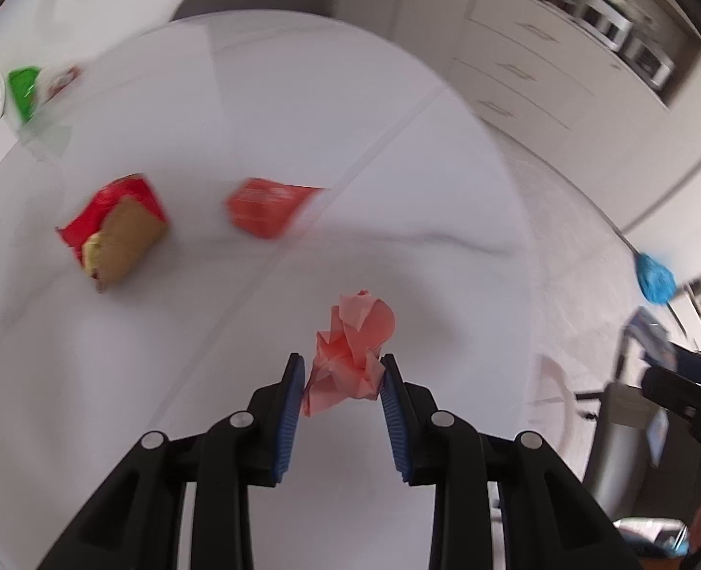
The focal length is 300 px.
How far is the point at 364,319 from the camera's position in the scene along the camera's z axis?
0.357ft

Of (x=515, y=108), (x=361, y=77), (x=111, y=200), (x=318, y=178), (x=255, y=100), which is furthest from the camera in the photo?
(x=515, y=108)

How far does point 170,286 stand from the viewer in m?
0.189

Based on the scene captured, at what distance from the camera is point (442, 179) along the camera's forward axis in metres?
0.261

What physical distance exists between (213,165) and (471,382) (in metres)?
0.280

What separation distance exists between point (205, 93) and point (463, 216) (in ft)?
1.084

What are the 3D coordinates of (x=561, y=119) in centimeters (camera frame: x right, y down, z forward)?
(120.4, -94.9, 117.1)

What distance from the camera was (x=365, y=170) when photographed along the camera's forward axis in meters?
0.251

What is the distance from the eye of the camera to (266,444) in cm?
6.9

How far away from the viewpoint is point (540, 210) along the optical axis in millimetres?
1315

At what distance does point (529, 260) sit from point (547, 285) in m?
1.165

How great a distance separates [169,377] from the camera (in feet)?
0.545

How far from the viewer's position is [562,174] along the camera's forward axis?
1444 millimetres

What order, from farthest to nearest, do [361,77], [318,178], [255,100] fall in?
[361,77], [255,100], [318,178]

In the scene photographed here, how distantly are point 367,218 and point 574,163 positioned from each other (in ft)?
6.184

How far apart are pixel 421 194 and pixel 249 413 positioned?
0.227 m

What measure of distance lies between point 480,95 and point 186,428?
1950 mm

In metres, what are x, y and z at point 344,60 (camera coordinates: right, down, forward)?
(-0.006, -0.322, 0.337)

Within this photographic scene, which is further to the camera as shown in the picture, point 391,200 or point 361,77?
point 361,77

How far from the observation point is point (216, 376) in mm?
172

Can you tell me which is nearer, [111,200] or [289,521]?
[289,521]

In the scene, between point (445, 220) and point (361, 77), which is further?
point (361, 77)

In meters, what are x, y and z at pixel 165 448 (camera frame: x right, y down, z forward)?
(-0.049, 0.043, 0.059)
